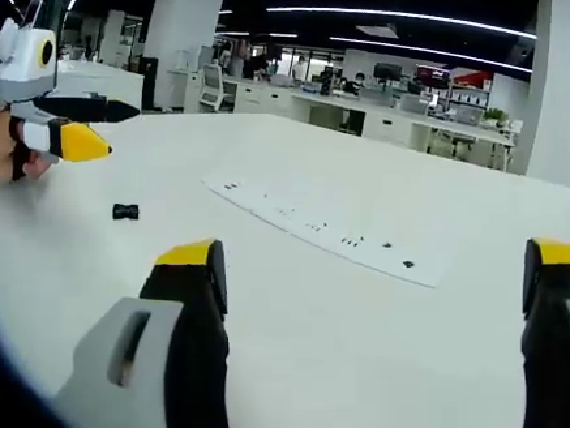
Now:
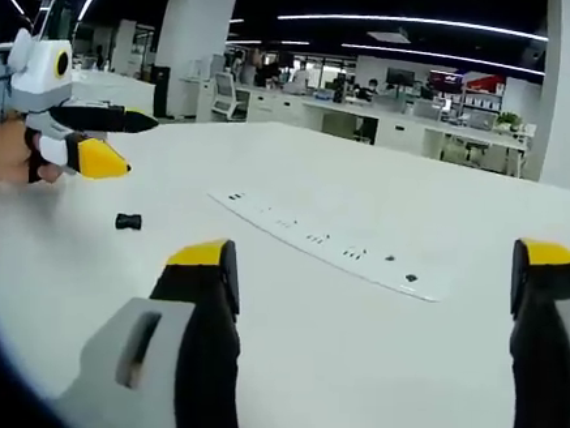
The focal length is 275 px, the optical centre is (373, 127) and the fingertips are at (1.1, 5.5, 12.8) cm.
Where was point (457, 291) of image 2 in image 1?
[452, 276]
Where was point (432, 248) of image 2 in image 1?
[426, 236]
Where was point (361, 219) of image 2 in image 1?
[356, 208]
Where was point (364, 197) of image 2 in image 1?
[357, 187]
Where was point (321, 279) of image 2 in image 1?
[320, 266]
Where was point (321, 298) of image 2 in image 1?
[321, 284]
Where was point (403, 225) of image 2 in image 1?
[397, 214]
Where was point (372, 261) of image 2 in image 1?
[369, 248]
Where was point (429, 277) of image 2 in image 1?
[426, 263]
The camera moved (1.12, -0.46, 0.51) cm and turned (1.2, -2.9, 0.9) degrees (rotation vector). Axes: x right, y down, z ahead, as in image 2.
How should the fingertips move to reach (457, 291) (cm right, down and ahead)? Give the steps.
Match in image 1: (452, 276)
Lens distortion: too large to triangulate
Estimated depth ≈ 19.8 cm
Right of the camera ≈ 7.2 cm
Down from the camera ≈ 14.1 cm
From the fingertips = (right, down, depth) − fingertips = (7.2, 14.1, 19.8) − (1.1, 5.5, 12.8) = (6.1, 8.6, 7.0) cm
Is that point where the fingertips would close? no
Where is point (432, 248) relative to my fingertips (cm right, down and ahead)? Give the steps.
Match in image 1: (426, 236)
Lens distortion: too large to triangulate
Estimated depth ≈ 26.9 cm
Right of the camera ≈ 6.3 cm
Down from the camera ≈ 12.9 cm
From the fingertips = (right, down, depth) − fingertips = (6.3, 12.9, 26.9) − (1.1, 5.5, 12.8) = (5.2, 7.4, 14.1) cm
Is that point where the fingertips would close? no
